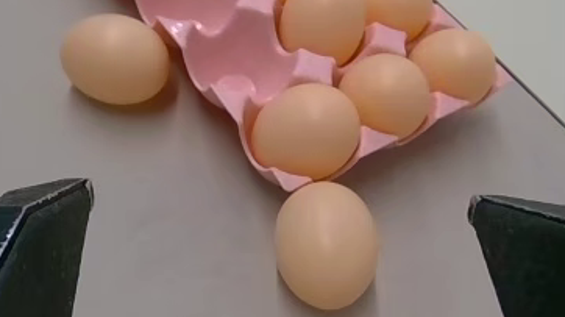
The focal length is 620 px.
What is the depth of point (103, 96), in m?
0.27
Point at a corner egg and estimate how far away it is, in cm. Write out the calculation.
Position in the image: (326, 244)
Opposite edges: (326, 181), (326, 309)
Span in the image = 309 − 181 = 128 px
Real span ≈ 4.7 cm
Depth = focal length × real span / span in the image = 620 × 4.7 / 128 = 22.8 cm
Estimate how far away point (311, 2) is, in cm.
27.8
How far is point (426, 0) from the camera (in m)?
0.30
